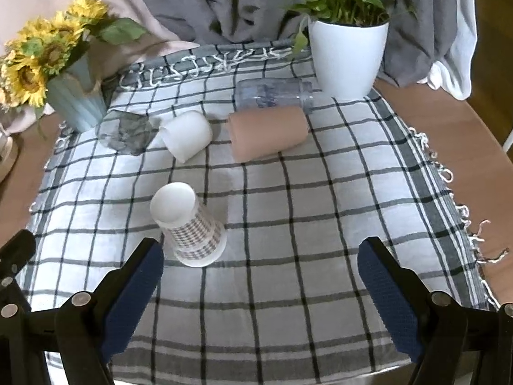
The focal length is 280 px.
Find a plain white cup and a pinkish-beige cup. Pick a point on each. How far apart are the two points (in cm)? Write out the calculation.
Plain white cup: at (187, 136), depth: about 40.2 cm
Pinkish-beige cup: at (268, 131), depth: about 38.3 cm
Gap across the image: about 11.7 cm
Depth gap = 40.2 - 38.3 = 1.9 cm
Total distance = sqrt(gap across the image^2 + depth gap^2) = sqrt(11.7^2 + 1.9^2) = 11.9 cm
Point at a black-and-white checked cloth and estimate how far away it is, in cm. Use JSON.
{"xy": [278, 239], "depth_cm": 33.6}
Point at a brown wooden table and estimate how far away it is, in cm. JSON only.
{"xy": [486, 161], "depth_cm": 36.7}
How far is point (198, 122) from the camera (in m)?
0.414
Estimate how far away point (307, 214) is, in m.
0.352
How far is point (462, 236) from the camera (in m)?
0.289
